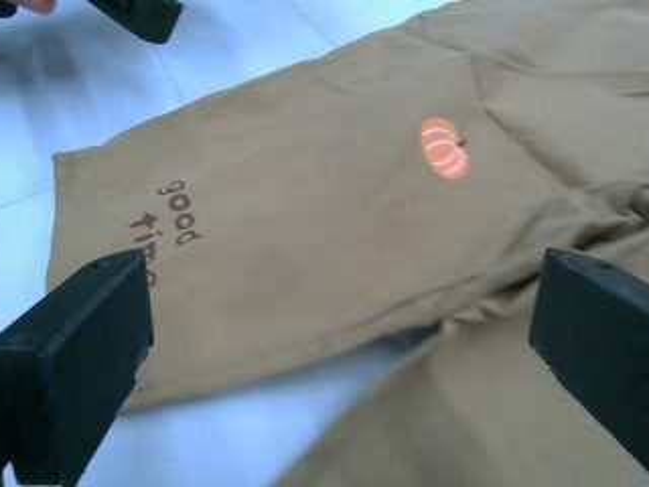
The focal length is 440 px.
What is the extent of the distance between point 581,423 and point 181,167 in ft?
0.61

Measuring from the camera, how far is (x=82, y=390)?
0.07m

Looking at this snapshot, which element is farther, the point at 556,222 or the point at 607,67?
the point at 607,67

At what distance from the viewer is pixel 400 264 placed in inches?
6.84

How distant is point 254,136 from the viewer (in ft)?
0.71

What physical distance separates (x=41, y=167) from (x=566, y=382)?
237 mm

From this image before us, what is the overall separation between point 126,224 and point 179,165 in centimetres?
3.9

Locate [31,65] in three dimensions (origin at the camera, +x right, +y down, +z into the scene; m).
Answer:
(-0.182, -0.110, 0.261)

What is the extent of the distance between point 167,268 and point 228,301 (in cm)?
3.1

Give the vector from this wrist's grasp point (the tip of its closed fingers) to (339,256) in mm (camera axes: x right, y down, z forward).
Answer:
(4, -1, 64)

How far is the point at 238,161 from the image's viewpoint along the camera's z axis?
0.21 m

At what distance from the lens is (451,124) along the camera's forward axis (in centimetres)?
21.3

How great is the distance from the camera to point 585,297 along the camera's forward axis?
79 millimetres

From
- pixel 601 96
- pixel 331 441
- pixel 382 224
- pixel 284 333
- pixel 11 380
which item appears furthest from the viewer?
pixel 601 96

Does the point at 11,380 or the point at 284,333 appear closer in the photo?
the point at 11,380

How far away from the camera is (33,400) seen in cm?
5.9

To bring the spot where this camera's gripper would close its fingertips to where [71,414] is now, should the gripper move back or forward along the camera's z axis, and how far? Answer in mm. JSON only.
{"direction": "back", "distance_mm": 49}

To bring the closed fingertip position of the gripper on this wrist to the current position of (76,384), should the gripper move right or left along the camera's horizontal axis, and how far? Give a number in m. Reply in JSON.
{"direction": "left", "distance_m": 0.040}

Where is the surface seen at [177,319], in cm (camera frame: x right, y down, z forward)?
(-5.6, 2.9, 16.4)

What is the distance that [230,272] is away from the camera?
17.4 centimetres

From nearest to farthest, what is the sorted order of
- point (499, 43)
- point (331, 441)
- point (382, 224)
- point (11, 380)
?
1. point (11, 380)
2. point (331, 441)
3. point (382, 224)
4. point (499, 43)

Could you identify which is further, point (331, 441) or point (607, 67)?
point (607, 67)

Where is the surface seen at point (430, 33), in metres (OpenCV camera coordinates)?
(0.061, -0.120, 0.255)

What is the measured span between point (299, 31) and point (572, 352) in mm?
248

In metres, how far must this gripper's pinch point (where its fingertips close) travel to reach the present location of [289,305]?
0.06

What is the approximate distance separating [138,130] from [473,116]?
0.555ft

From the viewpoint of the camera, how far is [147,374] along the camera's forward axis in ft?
0.50
